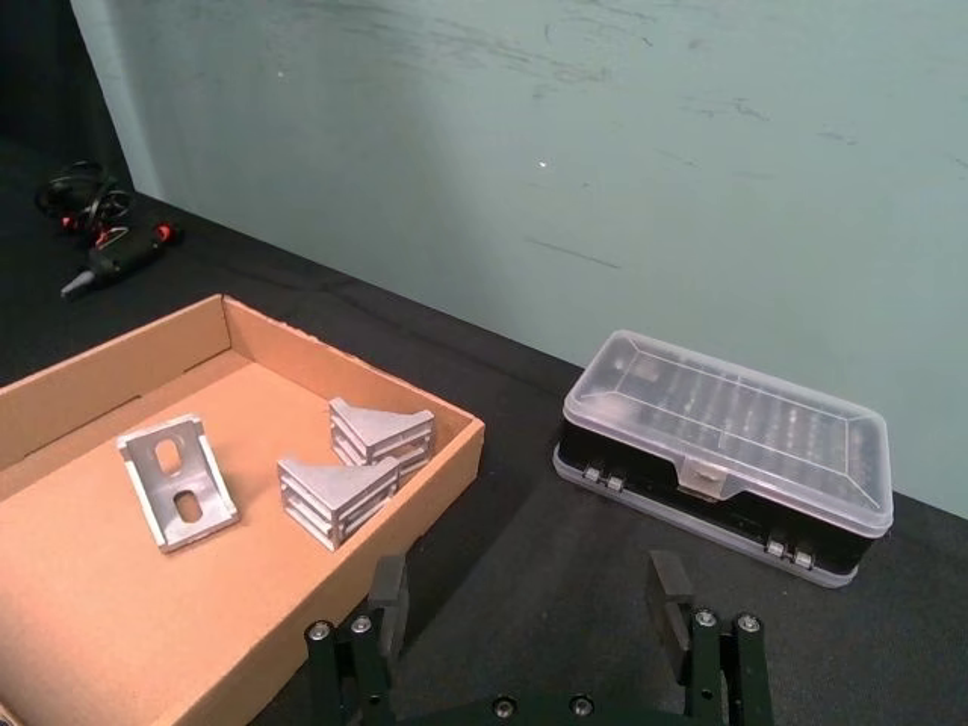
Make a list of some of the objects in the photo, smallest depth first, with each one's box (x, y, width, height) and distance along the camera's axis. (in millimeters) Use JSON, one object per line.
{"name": "cardboard box", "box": [0, 296, 484, 430], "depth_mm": 235}
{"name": "silver metal bracket", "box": [278, 457, 123, 94], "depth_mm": 253}
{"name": "silver metal bracket", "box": [116, 414, 123, 138], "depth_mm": 285}
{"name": "silver metal bracket", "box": [330, 398, 104, 77], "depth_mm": 291}
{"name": "clear plastic storage case", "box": [564, 331, 328, 209], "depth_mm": 297}

